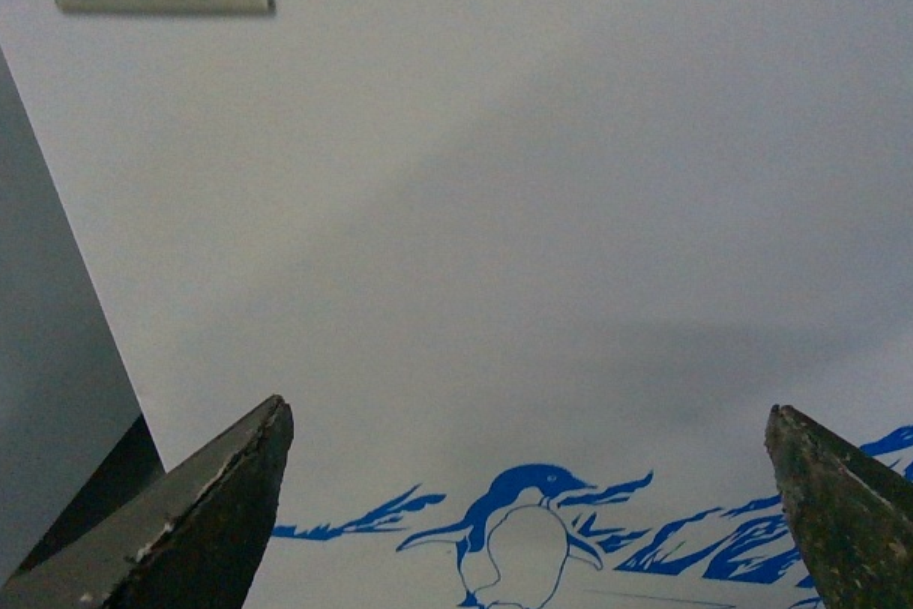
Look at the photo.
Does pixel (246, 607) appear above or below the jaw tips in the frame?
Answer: below
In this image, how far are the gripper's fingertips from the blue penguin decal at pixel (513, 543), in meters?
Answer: 0.207
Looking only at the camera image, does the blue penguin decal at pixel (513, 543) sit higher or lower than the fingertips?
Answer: lower
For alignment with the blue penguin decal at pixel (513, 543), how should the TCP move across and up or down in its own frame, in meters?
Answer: 0.010 right / 0.175 down
